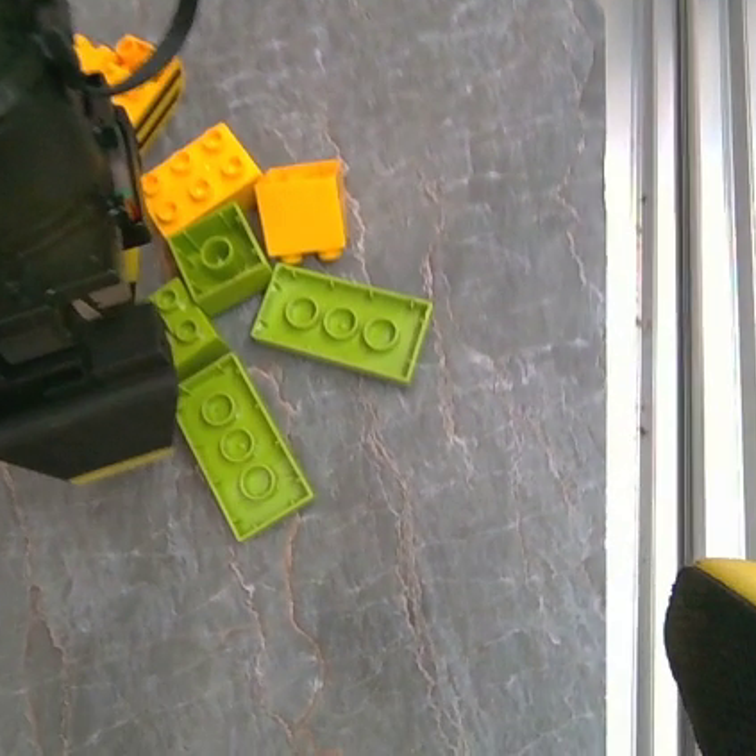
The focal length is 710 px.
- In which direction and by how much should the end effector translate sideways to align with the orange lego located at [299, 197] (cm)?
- 1.2 cm left
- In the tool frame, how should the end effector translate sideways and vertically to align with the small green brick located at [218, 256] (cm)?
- 4.5 cm left and 2.6 cm down
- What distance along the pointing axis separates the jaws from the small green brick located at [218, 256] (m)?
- Approximately 0.199 m
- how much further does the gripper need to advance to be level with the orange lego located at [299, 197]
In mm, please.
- Approximately 197 mm
